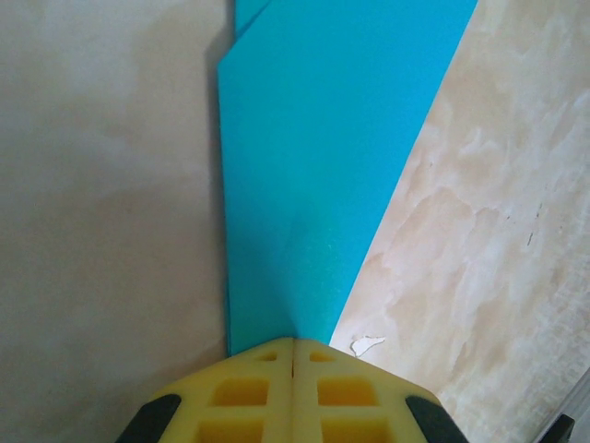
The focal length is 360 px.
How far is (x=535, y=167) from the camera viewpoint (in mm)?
153

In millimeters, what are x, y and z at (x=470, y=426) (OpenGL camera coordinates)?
(101, -112, -199)

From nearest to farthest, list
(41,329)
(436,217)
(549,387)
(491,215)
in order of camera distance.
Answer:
1. (41,329)
2. (436,217)
3. (491,215)
4. (549,387)

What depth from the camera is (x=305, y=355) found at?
0.08 metres

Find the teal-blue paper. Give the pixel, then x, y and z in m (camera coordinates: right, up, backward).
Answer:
(313, 166), at (0.006, 0.013, -0.081)

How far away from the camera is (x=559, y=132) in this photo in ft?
0.52

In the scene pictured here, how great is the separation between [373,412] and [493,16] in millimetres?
113

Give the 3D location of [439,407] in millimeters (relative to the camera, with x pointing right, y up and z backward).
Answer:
(26, -31, -62)

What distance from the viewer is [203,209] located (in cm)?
6.9

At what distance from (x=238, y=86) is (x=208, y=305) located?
0.143ft

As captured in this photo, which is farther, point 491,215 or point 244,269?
point 491,215

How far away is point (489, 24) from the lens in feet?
0.35

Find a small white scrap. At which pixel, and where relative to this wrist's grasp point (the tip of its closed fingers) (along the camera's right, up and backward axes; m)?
(367, 345), offset (0.024, -0.004, -0.022)

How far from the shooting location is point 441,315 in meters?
0.14

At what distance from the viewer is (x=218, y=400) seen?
0.07 meters

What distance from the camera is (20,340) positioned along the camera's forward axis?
0.187ft

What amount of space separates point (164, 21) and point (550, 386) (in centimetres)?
36.3

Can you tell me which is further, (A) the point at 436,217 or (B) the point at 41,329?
(A) the point at 436,217

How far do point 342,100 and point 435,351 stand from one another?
11.3 centimetres
